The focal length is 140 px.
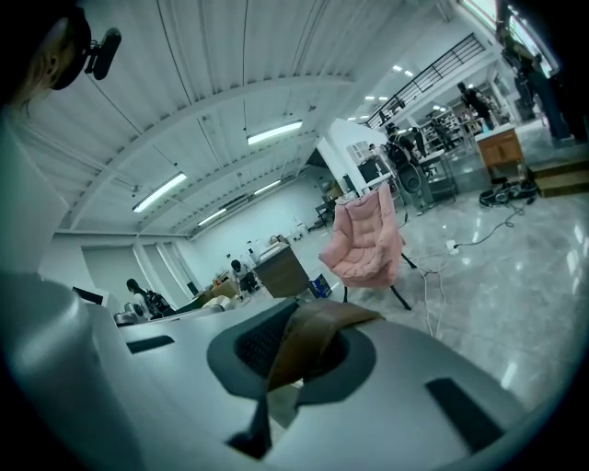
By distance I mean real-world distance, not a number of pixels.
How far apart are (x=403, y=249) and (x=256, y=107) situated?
9.685 feet

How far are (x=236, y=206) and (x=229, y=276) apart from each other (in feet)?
8.274

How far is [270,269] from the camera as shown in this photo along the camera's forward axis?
140.8 cm

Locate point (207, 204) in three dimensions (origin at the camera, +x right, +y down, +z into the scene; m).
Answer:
(-2.952, -0.942, 4.148)

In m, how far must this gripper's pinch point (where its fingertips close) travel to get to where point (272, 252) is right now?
1.525

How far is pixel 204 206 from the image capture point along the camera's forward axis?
413.3cm

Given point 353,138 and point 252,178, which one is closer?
point 353,138

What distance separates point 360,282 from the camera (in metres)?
0.958

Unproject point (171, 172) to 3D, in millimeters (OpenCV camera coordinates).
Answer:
(-2262, -1101, 1908)

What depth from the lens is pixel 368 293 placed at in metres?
1.151

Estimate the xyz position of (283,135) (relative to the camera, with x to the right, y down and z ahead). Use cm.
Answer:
(-29.0, -240.9, 302.2)

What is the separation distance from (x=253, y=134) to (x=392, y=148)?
229.4 cm

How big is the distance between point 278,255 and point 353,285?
791mm

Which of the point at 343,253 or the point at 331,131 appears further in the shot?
the point at 331,131

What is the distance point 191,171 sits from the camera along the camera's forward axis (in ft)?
7.506

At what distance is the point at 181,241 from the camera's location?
13.823ft

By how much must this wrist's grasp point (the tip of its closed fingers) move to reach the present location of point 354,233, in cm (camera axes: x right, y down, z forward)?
(59.1, -4.8, 120.0)

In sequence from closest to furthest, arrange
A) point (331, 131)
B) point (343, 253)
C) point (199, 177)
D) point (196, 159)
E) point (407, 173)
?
1. point (343, 253)
2. point (407, 173)
3. point (196, 159)
4. point (199, 177)
5. point (331, 131)

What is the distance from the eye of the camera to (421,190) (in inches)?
69.33

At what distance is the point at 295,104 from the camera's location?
82.40 inches

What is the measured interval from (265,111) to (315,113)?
1.395 m

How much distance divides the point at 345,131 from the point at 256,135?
9.381 feet

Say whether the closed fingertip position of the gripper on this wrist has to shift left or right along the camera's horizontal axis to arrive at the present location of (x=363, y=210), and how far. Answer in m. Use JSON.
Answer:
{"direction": "right", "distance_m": 0.658}

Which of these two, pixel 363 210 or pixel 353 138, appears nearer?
pixel 363 210

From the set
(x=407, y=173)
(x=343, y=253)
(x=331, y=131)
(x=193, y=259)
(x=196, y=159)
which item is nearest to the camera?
(x=343, y=253)

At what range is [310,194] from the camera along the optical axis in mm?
5466

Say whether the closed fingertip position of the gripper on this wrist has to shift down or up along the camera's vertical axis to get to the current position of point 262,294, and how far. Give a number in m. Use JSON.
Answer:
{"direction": "down", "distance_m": 1.203}
